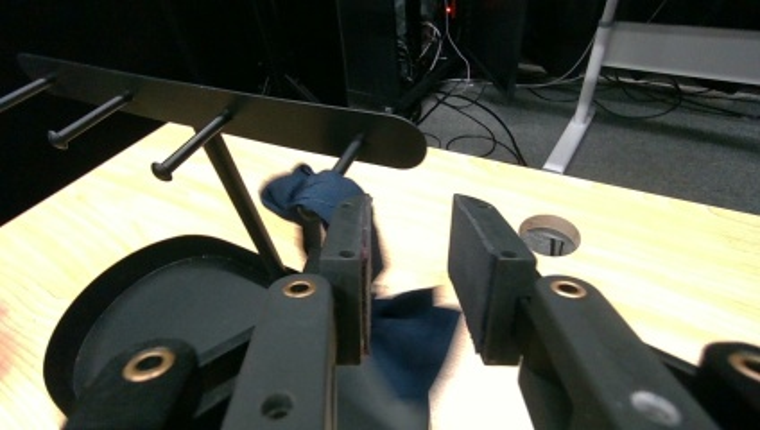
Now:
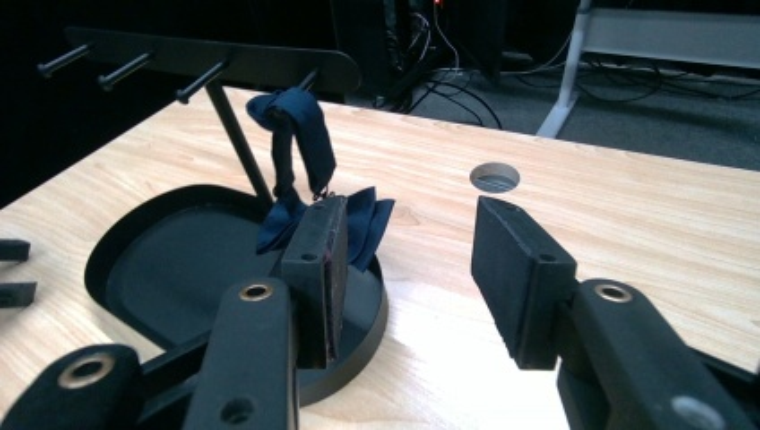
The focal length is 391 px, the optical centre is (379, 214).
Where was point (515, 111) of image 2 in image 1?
[529, 126]
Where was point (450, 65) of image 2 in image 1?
[462, 76]
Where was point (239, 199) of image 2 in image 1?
[239, 254]
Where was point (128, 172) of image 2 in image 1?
[113, 209]
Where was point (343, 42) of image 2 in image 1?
[351, 51]
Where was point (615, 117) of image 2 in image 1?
[634, 135]
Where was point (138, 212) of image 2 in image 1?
[122, 265]
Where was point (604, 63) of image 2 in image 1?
[622, 77]
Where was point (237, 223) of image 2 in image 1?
[238, 283]
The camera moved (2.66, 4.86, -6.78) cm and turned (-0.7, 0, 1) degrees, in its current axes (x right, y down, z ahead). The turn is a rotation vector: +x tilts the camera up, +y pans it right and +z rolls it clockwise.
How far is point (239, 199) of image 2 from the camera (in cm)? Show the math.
Same point in image 1: (239, 254)
Lens distortion: small
Corrected for the turn = (239, 254) rotated by (0.7, 0, -1) degrees = (240, 252)
Parallax in y = 252 - 199 = 53 px
Pixels from centre = 252 - 214 = 38 px
Depth = (focal length · move down - pixels from centre · move ahead) / parallax = (391 · 4.86 - 38 · (-6.78)) / 53 = (1900.26 - (-257.64)) / 53 = 2157.9 / 53 = 40.7 cm
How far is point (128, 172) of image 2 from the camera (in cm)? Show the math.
Same point in image 1: (113, 209)
Lens distortion: small
Corrected for the turn = (113, 209) rotated by (0.7, 0, -1) degrees = (113, 209)
Parallax in y = 209 - 172 = 37 px
Pixels from centre = 209 - 214 = -5 px
Depth = (focal length · move down - pixels from centre · move ahead) / parallax = (391 · 4.86 - (-5) · (-6.78)) / 37 = (1900.26 - 33.9) / 37 = 1866.36 / 37 = 50.4 cm
